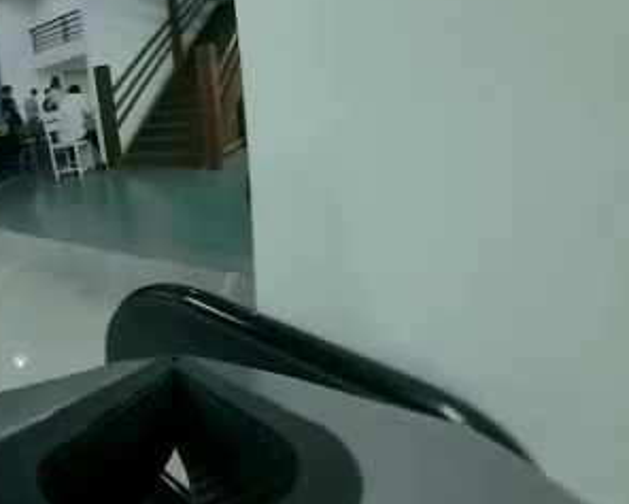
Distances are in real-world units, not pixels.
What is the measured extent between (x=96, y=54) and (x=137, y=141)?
1.251 m

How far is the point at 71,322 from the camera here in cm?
141.8

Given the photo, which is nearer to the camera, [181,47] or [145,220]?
[145,220]

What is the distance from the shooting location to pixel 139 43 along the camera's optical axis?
3436mm

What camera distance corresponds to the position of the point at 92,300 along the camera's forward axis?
1599 millimetres

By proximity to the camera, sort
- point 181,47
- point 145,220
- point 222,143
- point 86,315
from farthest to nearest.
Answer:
1. point 181,47
2. point 222,143
3. point 145,220
4. point 86,315

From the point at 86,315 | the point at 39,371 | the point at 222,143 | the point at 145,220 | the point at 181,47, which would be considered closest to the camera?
the point at 39,371

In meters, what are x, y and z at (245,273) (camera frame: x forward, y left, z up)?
(1.564, 0.325, -0.107)

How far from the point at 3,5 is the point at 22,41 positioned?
0.985 m

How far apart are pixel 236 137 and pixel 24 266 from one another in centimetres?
297.4

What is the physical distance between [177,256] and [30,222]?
4.824 feet

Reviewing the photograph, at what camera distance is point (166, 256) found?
1627mm

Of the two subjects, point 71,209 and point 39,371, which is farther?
point 71,209

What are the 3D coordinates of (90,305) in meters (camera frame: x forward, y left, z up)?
(1.570, 1.259, -0.362)

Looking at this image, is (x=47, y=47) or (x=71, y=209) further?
(x=47, y=47)

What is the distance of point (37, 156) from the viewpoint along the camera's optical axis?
12.279 feet

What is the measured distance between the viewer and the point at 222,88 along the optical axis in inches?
127.83

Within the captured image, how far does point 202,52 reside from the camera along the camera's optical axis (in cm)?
257.1

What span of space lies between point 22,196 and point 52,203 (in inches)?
25.07

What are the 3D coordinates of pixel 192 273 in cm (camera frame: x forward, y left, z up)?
(155.9, 60.1, -12.0)

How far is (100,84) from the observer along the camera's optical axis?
2.822m

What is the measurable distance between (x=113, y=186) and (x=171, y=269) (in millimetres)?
1812

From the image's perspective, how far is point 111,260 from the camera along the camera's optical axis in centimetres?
161.1
